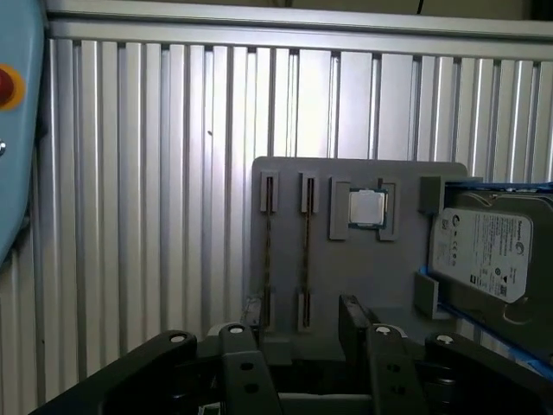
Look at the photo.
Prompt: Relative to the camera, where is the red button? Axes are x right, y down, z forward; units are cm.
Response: (-21.5, -9.8, 26.7)

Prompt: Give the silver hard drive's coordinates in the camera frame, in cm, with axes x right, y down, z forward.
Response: (15.2, 3.2, 24.5)

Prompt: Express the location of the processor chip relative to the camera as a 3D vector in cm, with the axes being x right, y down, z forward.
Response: (8.4, -0.3, 31.5)

